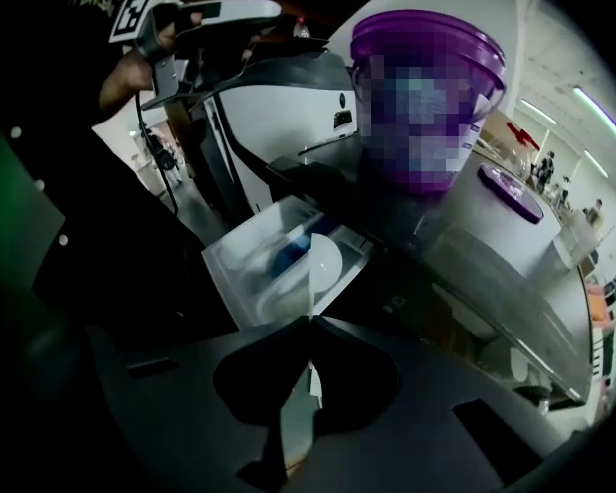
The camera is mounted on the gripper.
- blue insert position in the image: x=291, y=256
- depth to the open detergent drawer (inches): 7.1
